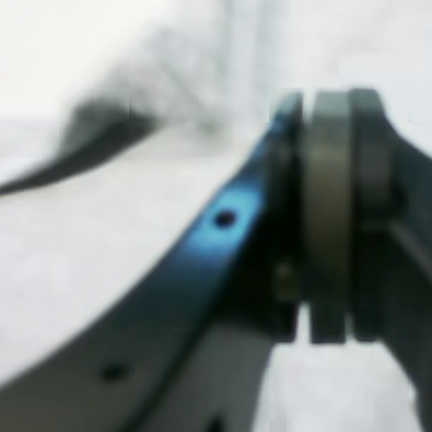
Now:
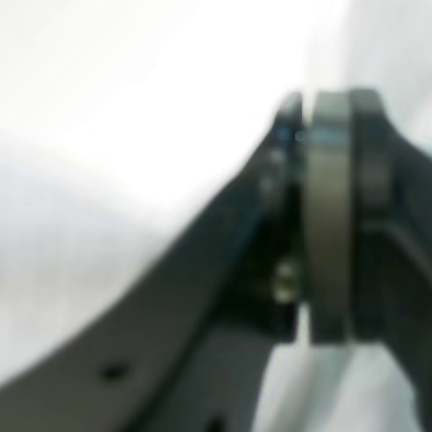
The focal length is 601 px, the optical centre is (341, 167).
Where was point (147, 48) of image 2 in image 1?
[46, 0]
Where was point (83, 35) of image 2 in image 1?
[3, 4]
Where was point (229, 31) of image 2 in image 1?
out of view
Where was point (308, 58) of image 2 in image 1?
out of view
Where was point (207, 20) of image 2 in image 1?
out of view
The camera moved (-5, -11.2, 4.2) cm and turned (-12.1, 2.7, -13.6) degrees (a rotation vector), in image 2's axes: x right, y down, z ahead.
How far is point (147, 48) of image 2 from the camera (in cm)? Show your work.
Match in image 1: (46, 0)
Lens distortion: small
With the camera's turn undone = (46, 0) rotated by (12.1, -2.7, 13.6) degrees = (48, -233)
Disparity in y = -233 - 48 = -281 px
Pixels from centre = -233 - 167 = -400 px
Depth = (focal length * move down - pixels from centre * move ahead) / disparity = (601 * (-11.2) - (-400) * 4.2) / (-281) = (-6731.2 - (-1680)) / (-281) = -5051.2 / (-281) = 18.0 cm
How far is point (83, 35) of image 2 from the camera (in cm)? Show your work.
Match in image 1: (3, 4)
Lens distortion: small
With the camera's turn undone = (3, 4) rotated by (12.1, -2.7, 13.6) degrees = (-2, -241)
Disparity in y = -241 - 35 = -276 px
Pixels from centre = -241 - 167 = -408 px
Depth = (focal length * move down - pixels from centre * move ahead) / disparity = (601 * (-11.2) - (-408) * 4.2) / (-276) = (-6731.2 - (-1713.6)) / (-276) = -5017.6 / (-276) = 18.2 cm
